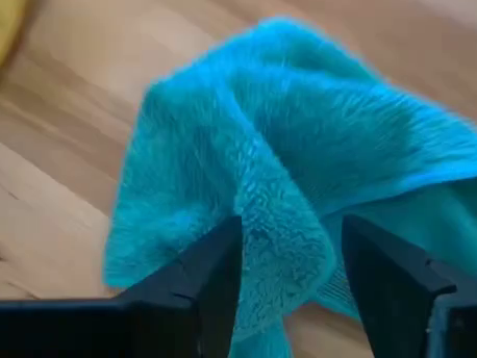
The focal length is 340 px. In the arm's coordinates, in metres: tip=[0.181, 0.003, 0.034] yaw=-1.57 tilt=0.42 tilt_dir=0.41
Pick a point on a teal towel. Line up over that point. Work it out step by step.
Teal towel: at (321, 161)
Going straight down, the gripper lands at: (299, 225)
Error right in the image ≈ 0.008 m
Error up in the image ≈ 0.022 m
Image right, in the arm's axes = (cos(yaw), sin(yaw)) = (cos(-1.57), sin(-1.57)) = (0.001, -1.000)
Image up, in the arm's axes = (-sin(yaw), cos(yaw)) = (1.000, 0.001)
Move = error right · image right + error up · image up = 0.008 · (0.001, -1.000) + 0.022 · (1.000, 0.001) = (0.022, -0.008) m
Goal = tip + move = (0.181, 0.003) + (0.022, -0.008) = (0.203, -0.005) m
Distance to move = √(0.022² + (-0.008)²) = 0.023 m
Lined up to begin with (within 0.02 m)? 0.023 ≥ 0.02, so no
